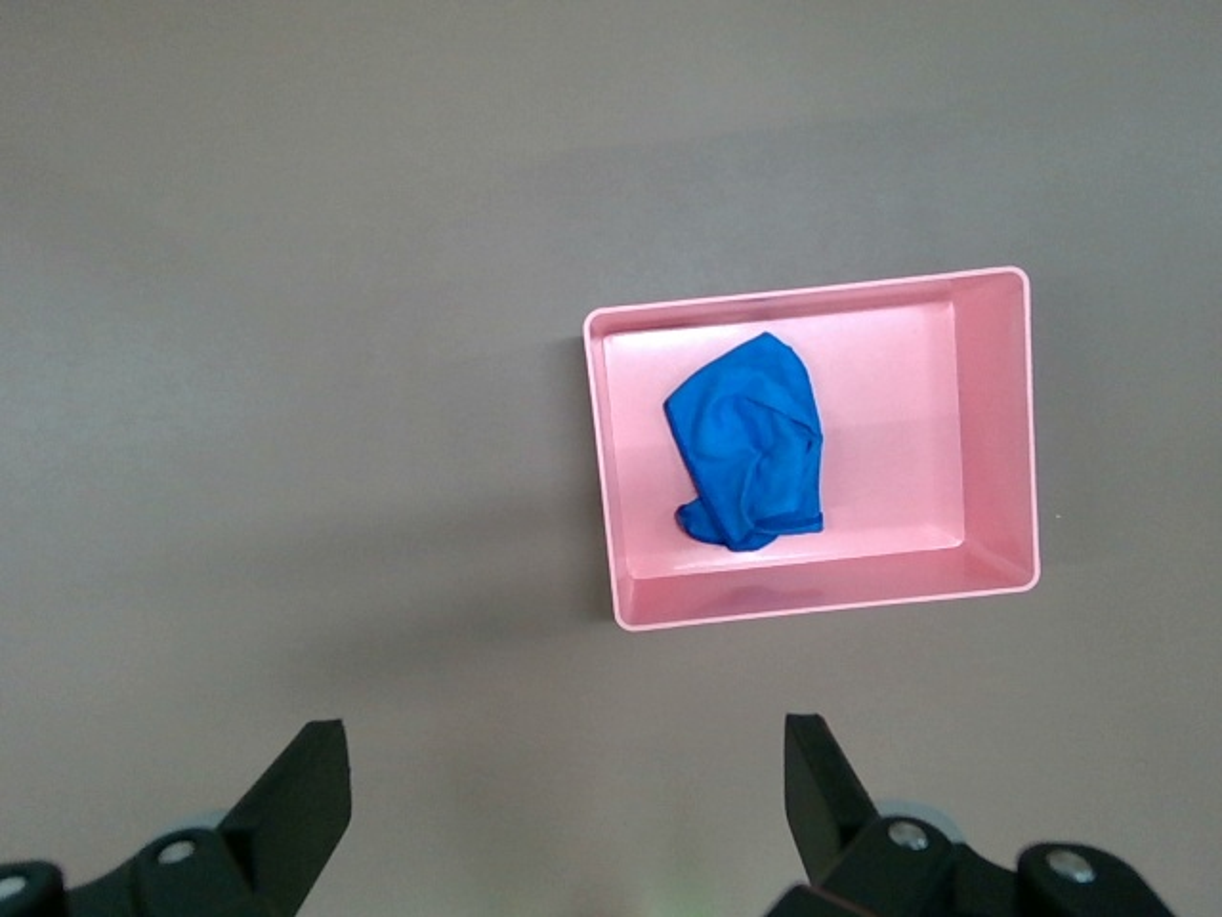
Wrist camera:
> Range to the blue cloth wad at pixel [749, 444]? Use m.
I'd say 0.617 m.
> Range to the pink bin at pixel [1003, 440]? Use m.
I'd say 0.568 m.
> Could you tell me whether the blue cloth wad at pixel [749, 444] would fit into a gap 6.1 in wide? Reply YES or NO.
YES
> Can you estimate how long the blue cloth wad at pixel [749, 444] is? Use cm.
close to 16.9 cm
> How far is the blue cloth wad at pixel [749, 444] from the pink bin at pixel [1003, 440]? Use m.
Around 0.195 m, point to point.
